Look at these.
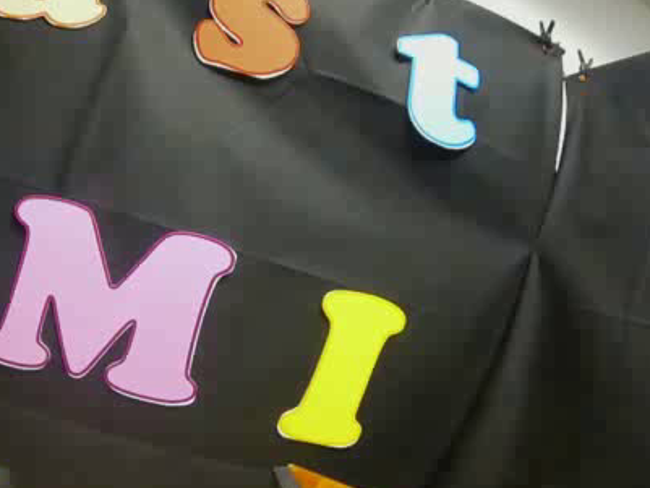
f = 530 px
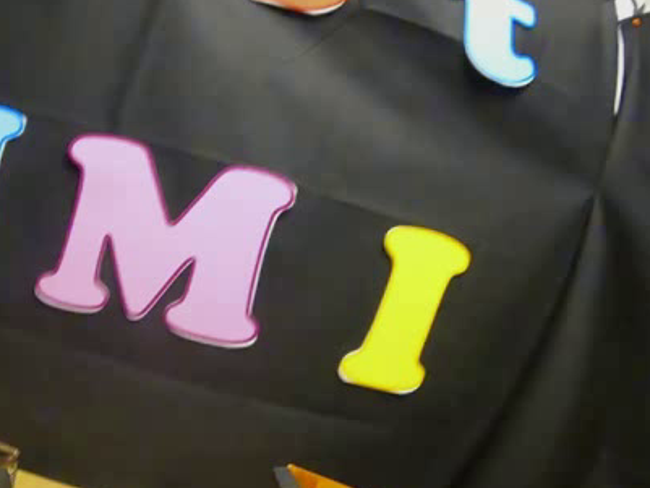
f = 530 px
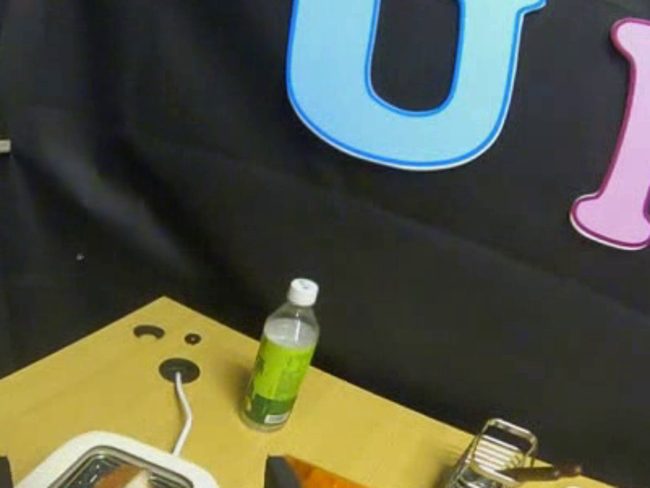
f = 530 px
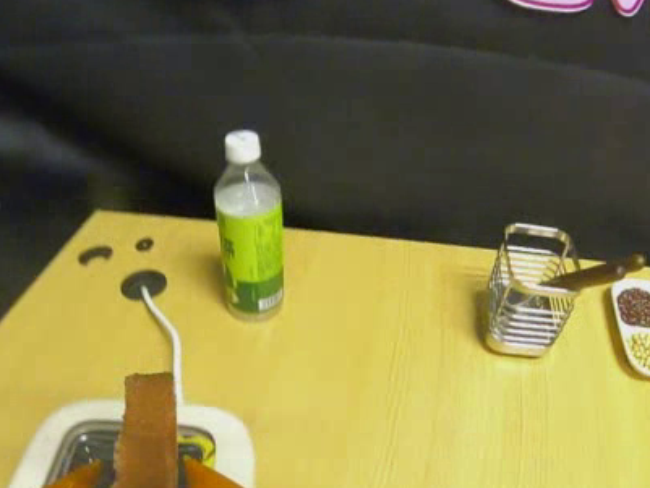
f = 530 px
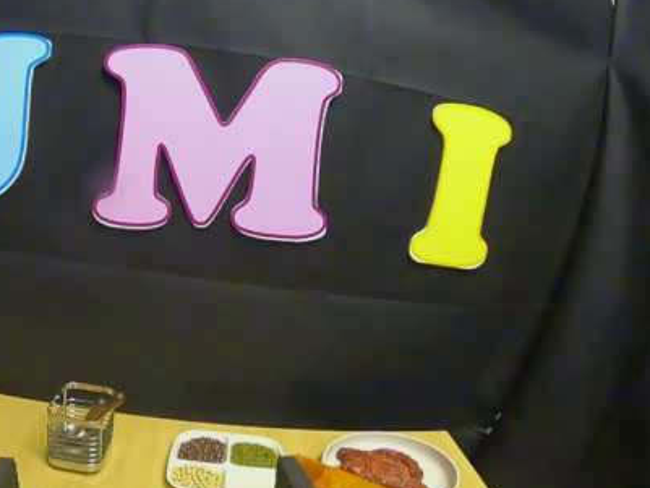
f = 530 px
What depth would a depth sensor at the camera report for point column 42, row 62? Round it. 0.66m.
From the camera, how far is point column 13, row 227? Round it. 0.69m.
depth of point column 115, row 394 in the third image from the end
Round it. 0.59m.
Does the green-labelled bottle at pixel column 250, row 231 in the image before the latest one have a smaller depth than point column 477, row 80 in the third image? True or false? True.
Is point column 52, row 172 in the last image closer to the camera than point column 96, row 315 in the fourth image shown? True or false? False.
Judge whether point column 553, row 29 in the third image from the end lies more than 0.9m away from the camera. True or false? False.
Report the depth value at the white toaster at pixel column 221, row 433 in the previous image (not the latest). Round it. 0.24m.
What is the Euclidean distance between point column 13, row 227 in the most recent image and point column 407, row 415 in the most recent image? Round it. 0.76m.
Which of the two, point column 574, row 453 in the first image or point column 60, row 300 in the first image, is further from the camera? Point column 574, row 453 in the first image.
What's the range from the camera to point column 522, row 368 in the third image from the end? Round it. 0.68m.
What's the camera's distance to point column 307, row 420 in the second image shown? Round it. 0.81m.
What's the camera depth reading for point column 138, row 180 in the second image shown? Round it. 0.75m.
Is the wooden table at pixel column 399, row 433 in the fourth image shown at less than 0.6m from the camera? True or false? True.
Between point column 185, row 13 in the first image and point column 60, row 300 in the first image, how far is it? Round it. 0.60m.
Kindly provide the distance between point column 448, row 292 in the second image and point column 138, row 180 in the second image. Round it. 0.53m.
